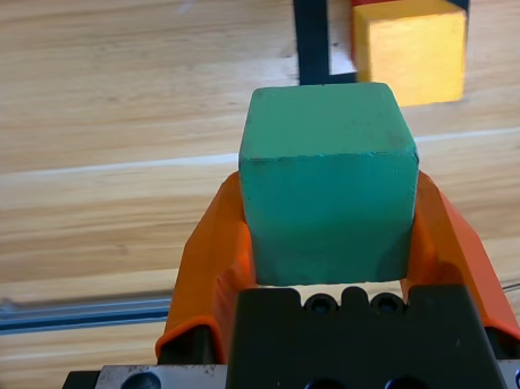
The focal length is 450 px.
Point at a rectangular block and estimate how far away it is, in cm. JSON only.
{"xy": [411, 55], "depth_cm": 18.7}
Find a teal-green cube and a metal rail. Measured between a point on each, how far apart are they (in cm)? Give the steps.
Teal-green cube: pixel (326, 182), depth ≈ 10.7 cm
Metal rail: pixel (47, 315), depth ≈ 33.3 cm
Difference in the image plane ≈ 22.5 cm
Depth difference = 33.3 - 10.7 = 22.6 cm
Total distance = sqrt(difference in the image plane^2 + depth difference^2) = sqrt(22.5^2 + 22.6^2) = 31.9 cm
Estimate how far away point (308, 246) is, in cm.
11.6
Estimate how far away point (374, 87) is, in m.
0.13
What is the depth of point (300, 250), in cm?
11.7
